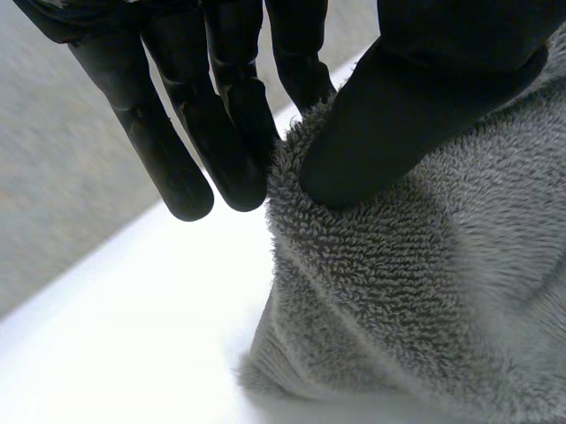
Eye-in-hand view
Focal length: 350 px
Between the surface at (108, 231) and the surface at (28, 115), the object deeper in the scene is the surface at (108, 231).
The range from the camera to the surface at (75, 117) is 59.5 cm.
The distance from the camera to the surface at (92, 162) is 62.3 cm.
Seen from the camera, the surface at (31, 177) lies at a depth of 58.2 cm.
